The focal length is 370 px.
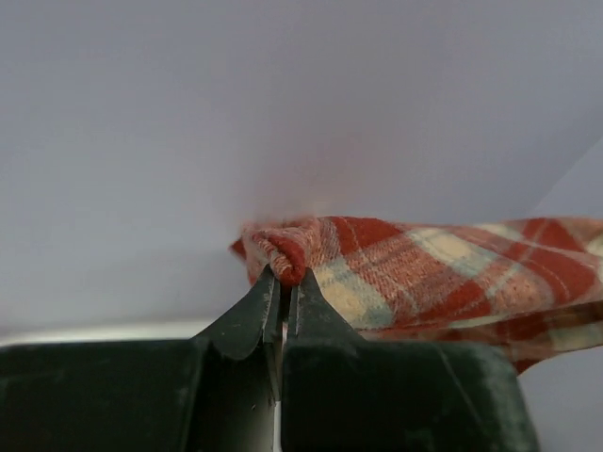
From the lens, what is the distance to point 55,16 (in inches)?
10.78

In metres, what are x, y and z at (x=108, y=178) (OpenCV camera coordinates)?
(-0.203, -0.055, 0.381)

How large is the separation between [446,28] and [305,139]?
0.195 metres

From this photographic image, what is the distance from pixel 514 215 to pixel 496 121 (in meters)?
0.311

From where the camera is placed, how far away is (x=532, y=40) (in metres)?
0.452

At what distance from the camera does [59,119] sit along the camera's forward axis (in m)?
0.323

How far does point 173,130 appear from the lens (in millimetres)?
369

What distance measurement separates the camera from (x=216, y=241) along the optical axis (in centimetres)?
50.7

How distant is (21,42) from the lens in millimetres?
277

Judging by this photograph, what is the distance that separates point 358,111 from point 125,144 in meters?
0.257

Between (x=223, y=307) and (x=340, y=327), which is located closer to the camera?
(x=340, y=327)

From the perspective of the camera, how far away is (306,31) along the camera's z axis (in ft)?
1.149

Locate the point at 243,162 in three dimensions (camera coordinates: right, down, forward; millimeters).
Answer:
(-70, -80, 428)

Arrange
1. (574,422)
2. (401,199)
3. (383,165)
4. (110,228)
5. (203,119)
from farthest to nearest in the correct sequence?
1. (574,422)
2. (401,199)
3. (383,165)
4. (110,228)
5. (203,119)

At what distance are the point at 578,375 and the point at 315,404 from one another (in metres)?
0.875

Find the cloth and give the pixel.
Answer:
[424, 273]

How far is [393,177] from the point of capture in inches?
21.26
